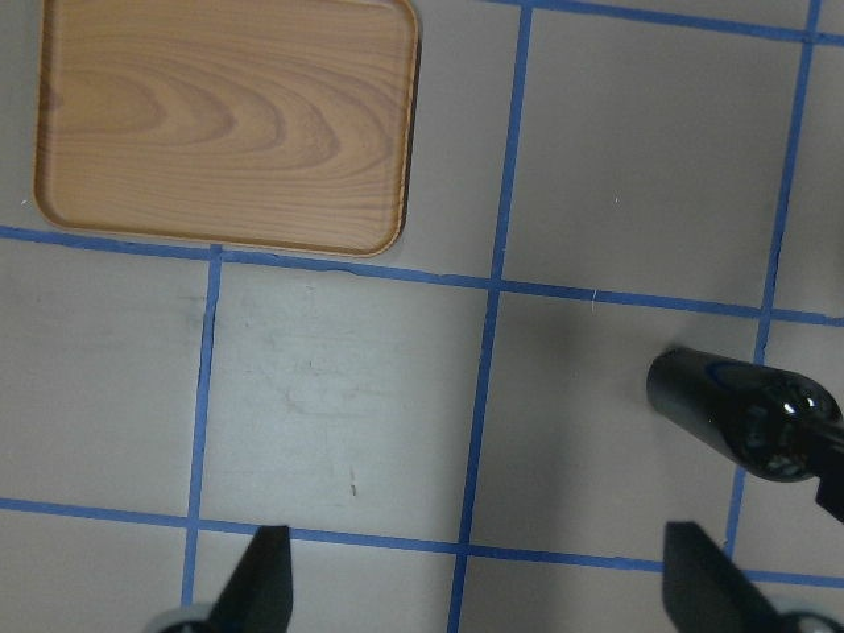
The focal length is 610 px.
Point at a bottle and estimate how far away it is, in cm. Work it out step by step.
Pixel: (769, 418)
Edge pixels: (737, 462), (785, 371)
Apparent size = sqrt((785 - 737)^2 + (462 - 371)^2) = 103 px
Physical size: about 6.7 cm
Depth = focal length * physical size / apparent size = 610 * 6.7 / 103 = 39.7 cm
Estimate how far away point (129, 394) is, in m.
0.528
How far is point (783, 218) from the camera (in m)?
0.530
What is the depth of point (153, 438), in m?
0.532
